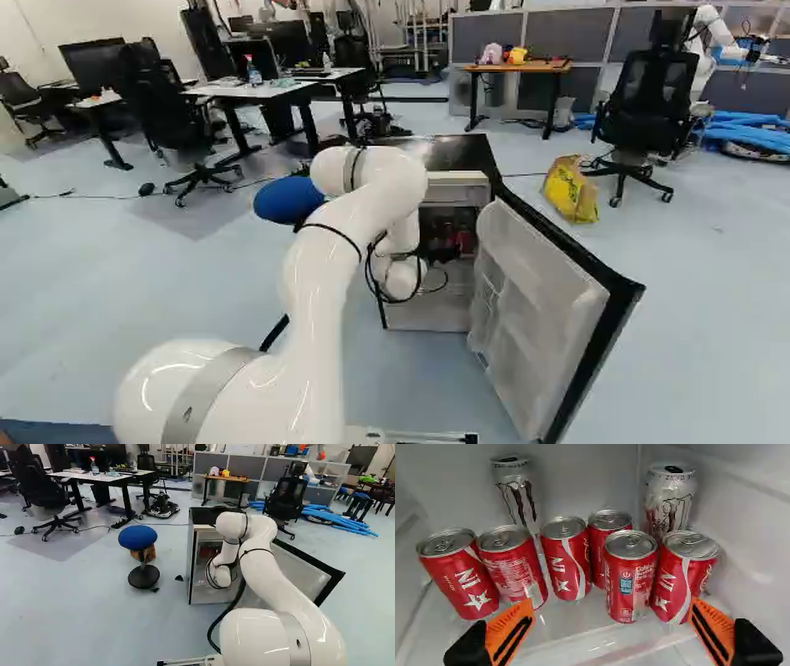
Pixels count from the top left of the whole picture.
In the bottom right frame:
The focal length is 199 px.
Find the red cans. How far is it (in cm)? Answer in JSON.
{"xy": [566, 559], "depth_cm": 23.2}
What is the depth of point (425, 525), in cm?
30.4
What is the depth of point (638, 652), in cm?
21.9
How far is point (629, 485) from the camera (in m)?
0.391
